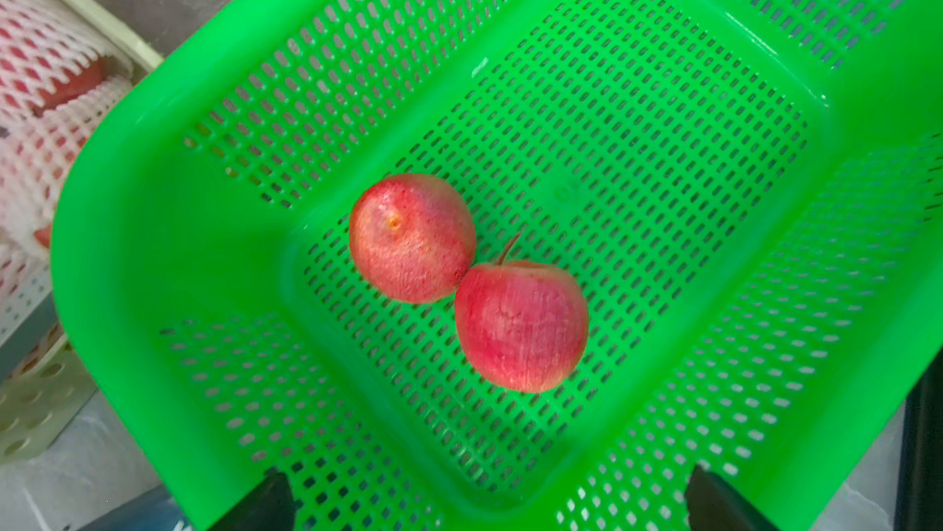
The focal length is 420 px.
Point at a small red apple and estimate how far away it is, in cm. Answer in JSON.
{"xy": [519, 300], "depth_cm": 17.8}
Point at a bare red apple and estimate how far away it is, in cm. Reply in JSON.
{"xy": [411, 217], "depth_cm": 18.6}
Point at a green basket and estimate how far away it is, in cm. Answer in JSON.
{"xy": [769, 100], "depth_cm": 25.6}
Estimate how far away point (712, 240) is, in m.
0.24
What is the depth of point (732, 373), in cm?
17.8
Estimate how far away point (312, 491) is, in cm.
15.5
